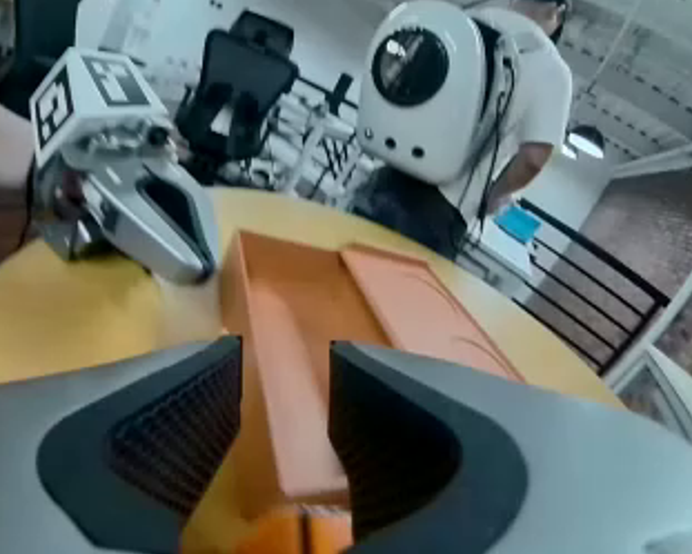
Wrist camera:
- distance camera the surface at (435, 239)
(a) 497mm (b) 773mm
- b
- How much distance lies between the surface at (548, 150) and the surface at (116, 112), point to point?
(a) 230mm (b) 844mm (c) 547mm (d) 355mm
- b
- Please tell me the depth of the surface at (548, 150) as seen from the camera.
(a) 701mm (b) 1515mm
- a
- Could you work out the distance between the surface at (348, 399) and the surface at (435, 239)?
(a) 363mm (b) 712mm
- b
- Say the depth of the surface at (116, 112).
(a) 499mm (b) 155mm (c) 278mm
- b
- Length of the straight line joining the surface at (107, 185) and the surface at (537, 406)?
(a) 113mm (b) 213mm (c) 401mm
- b
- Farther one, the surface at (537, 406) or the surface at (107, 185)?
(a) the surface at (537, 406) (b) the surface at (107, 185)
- b
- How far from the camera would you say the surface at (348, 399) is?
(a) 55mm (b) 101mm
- b
